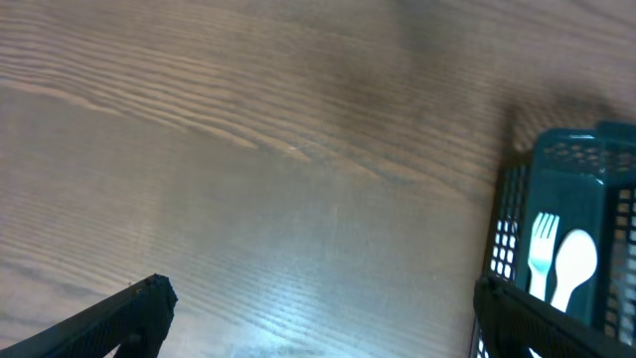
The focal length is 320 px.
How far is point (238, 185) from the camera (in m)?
0.342
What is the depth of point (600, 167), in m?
0.292
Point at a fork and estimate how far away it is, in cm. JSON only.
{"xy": [547, 222], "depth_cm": 31.4}
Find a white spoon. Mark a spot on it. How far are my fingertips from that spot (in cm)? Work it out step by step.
Where the fingertips would meet: at (317, 294), depth ~ 9.5 cm
White spoon: at (577, 260), depth ~ 30.7 cm
Forward = object depth - fingertip depth = 30.7 - 9.5 = 21.2 cm
Right of the fingertips ~ 24.8 cm
Down from the fingertips ~ 4.3 cm
Distance = sqrt(forward**2 + right**2 + down**2) = sqrt(21.2**2 + 24.8**2 + 4.3**2) = 32.9 cm
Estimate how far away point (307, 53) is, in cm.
35.0
